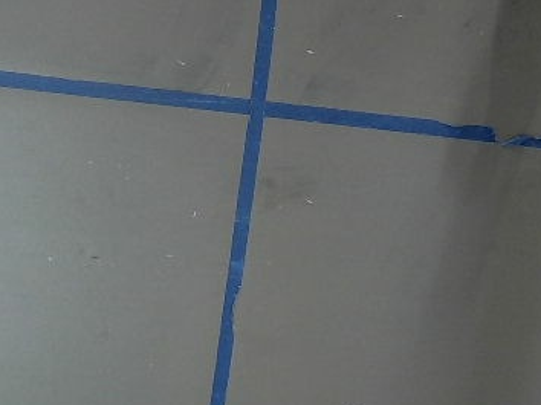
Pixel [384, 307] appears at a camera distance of 0.481m.
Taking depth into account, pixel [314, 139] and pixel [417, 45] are 0.087m apart.
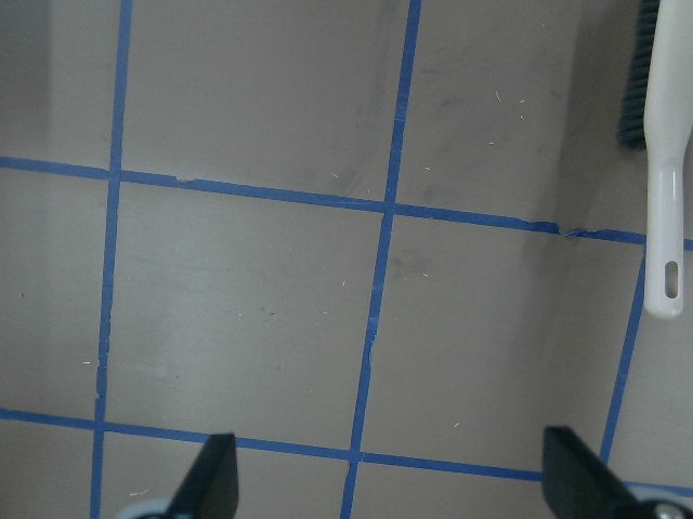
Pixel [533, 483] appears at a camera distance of 0.486m.
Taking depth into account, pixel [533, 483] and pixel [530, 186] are 0.286m apart.
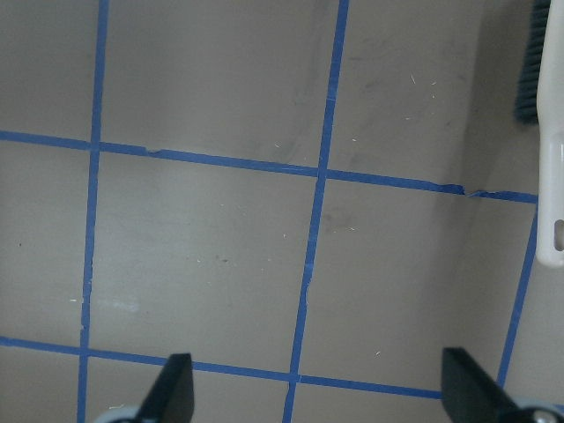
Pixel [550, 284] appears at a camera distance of 0.450m.
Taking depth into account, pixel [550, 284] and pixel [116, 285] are 0.483m apart.
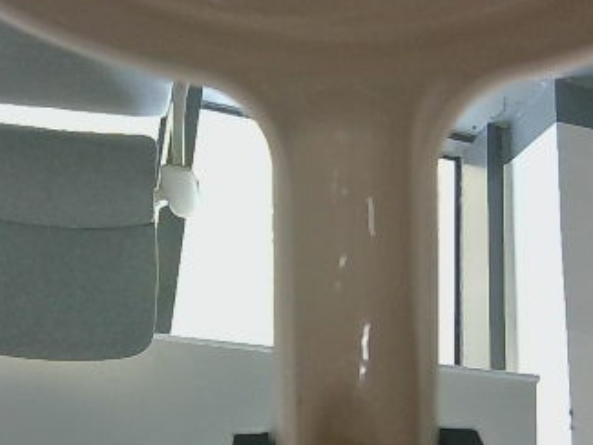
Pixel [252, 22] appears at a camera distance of 0.191m.
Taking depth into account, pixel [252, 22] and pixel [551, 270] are 1.903m apart.
